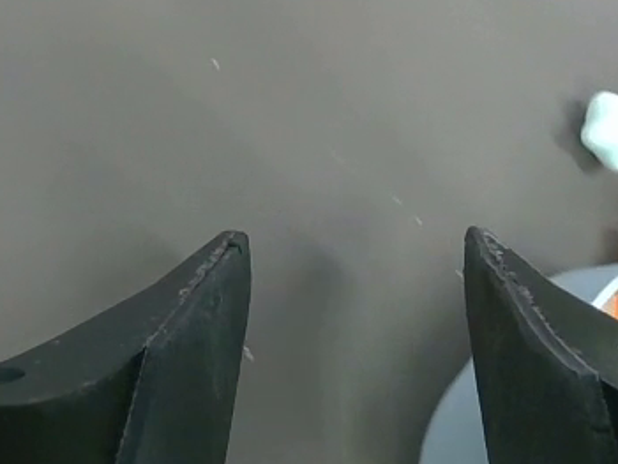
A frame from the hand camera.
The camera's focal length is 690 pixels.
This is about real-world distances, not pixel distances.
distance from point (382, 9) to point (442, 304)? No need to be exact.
9 cm
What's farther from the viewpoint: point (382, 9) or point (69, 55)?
point (382, 9)
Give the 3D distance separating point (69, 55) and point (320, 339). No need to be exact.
9 cm
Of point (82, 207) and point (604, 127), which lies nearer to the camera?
point (82, 207)
